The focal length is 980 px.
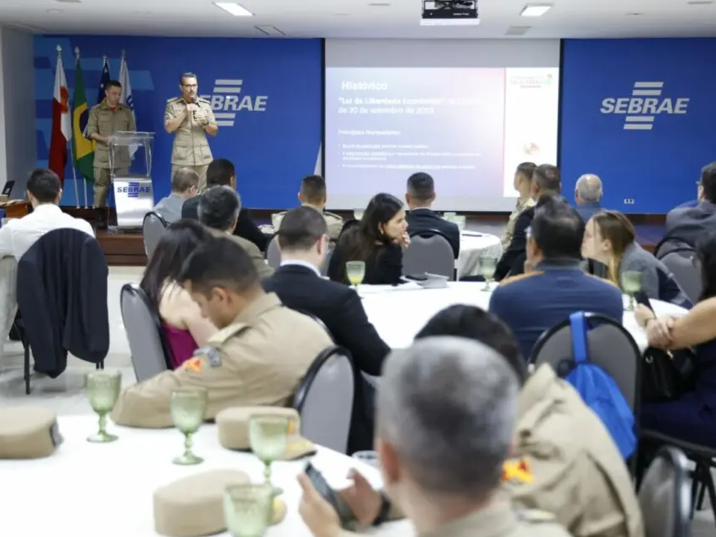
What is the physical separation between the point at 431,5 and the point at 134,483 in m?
7.92

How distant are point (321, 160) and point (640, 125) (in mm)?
4507

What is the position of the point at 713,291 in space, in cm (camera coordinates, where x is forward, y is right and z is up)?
(329, 120, -8)

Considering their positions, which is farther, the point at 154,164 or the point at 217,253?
the point at 154,164

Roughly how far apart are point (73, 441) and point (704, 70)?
1271 cm

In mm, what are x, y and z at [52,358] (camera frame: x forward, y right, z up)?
(5523, -1717, -506)

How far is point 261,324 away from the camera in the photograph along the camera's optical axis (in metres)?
2.54

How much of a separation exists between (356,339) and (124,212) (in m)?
8.50

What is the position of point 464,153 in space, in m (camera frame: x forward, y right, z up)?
(13.76, 1.50, 1.63)

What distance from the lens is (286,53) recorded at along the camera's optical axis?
1381 centimetres

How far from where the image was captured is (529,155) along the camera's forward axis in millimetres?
13659

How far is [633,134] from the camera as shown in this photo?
535 inches

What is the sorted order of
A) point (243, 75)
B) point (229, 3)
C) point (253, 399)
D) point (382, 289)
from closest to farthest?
point (253, 399) < point (382, 289) < point (229, 3) < point (243, 75)

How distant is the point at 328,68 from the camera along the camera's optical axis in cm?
1379

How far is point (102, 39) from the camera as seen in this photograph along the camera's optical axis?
45.2 feet

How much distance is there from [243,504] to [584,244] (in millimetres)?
3230

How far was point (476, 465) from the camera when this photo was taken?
1.12 meters

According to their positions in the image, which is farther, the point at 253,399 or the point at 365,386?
the point at 365,386

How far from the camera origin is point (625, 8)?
10205 mm

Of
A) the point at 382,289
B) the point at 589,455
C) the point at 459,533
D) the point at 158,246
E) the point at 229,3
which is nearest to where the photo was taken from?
the point at 459,533

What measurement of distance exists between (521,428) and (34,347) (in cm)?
435

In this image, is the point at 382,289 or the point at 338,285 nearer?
the point at 338,285

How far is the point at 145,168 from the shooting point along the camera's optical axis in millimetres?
13122
